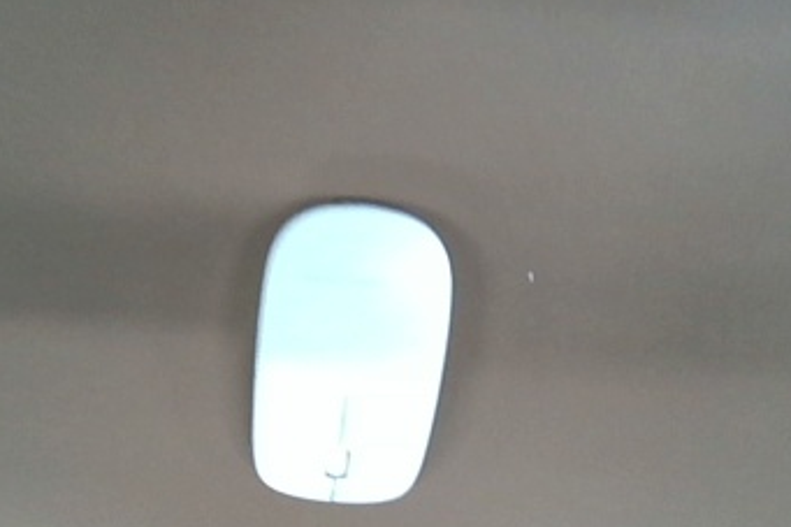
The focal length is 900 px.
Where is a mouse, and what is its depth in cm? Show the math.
Location: (356, 356)
Edge pixels: (256, 343), (443, 362)
Apparent size = √((443 - 256)² + (362 - 343)²) = 188 px
True size ≈ 5.9 cm
Distance = focal length · true size / apparent size = 900 · 5.9 / 188 = 28.2 cm
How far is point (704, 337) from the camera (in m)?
0.296
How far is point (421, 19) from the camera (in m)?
0.245
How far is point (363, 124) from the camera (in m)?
0.261
